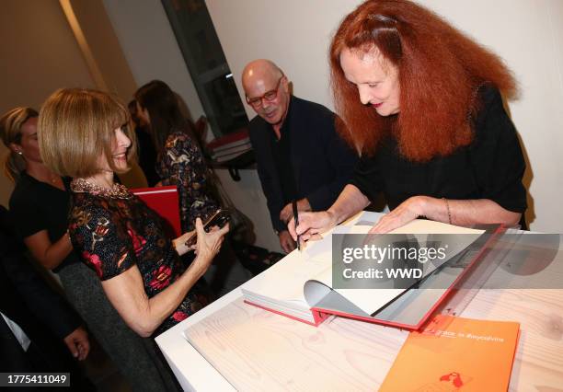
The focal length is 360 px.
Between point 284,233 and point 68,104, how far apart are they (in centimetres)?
128

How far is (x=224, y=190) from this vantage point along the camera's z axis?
387cm

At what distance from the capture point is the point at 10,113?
2008mm

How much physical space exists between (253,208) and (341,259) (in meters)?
2.73

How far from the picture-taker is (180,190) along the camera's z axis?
2.09 meters

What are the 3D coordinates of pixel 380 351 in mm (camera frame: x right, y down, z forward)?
(184, 290, 678)

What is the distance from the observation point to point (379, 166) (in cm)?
138

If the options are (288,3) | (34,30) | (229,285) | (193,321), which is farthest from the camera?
(34,30)

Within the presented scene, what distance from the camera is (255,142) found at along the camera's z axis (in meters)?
2.27

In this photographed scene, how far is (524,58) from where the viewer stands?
3.86 ft

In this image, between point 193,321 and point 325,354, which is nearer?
point 325,354

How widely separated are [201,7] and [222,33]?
1.18 m

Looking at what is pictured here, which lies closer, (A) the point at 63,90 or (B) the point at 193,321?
(B) the point at 193,321

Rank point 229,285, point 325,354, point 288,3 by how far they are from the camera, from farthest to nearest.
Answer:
point 229,285 → point 288,3 → point 325,354

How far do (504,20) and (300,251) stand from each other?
3.24ft

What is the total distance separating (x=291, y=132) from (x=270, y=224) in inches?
59.6

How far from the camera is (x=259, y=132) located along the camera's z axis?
87.5 inches

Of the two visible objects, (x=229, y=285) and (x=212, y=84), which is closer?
(x=229, y=285)

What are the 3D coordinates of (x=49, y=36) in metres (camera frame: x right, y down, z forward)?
(-2.77, -1.90, 4.34)

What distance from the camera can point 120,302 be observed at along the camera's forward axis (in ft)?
3.65

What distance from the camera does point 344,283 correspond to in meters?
0.77

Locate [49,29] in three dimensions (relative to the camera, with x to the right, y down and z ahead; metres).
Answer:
(-2.78, -1.99, 4.36)

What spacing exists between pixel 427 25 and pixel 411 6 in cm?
7
